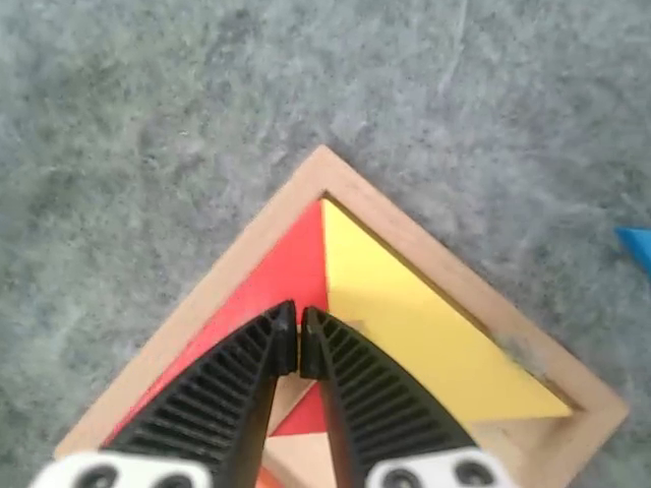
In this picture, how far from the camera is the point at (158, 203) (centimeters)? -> 14.3 centimeters
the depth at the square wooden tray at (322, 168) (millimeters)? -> 136 millimeters
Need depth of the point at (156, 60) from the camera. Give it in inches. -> 5.6 inches
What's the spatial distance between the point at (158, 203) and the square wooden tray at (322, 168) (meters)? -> 0.052 meters
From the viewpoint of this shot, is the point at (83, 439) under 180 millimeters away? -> yes
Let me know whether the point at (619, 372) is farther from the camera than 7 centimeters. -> yes
